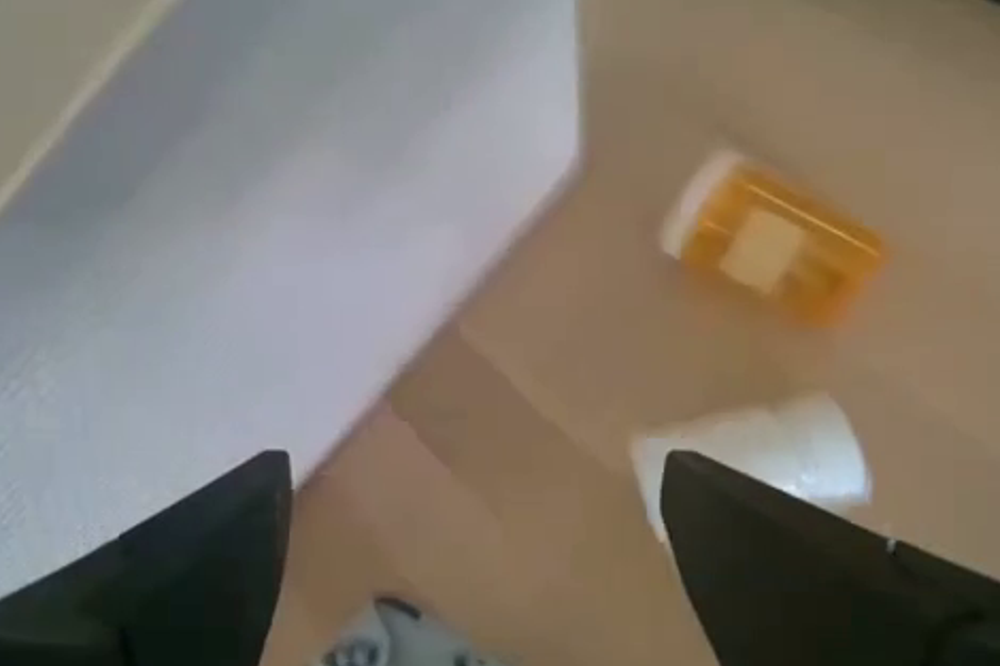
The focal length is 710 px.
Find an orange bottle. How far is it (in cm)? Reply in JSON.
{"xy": [775, 241], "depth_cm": 26.4}
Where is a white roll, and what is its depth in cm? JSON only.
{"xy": [760, 452], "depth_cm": 23.6}
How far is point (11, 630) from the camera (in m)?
0.054
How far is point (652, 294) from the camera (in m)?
0.287
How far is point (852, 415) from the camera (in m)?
0.252
